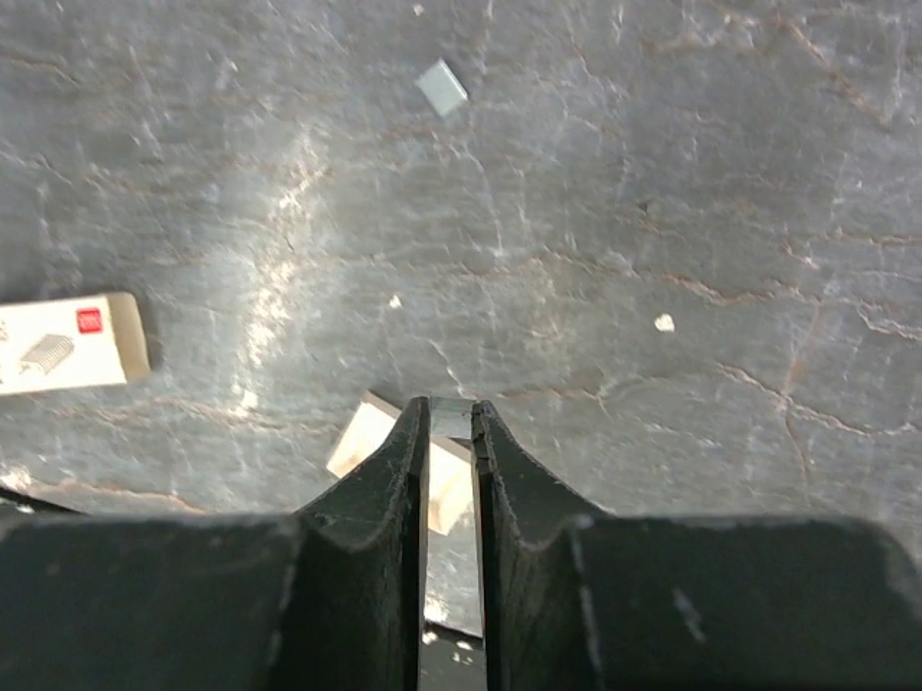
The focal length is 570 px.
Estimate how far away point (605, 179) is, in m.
0.194
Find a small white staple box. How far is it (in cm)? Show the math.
Pixel: (78, 341)
Edges: (67, 300), (75, 386)
Apparent size = √((75 - 67)² + (386 - 300)²) = 86 px
Real size ≈ 3.0 cm
Distance from the camera = focal length · real size / apparent size = 570 · 3.0 / 86 = 19.9 cm
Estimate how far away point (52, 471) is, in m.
0.222
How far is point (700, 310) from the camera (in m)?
0.204
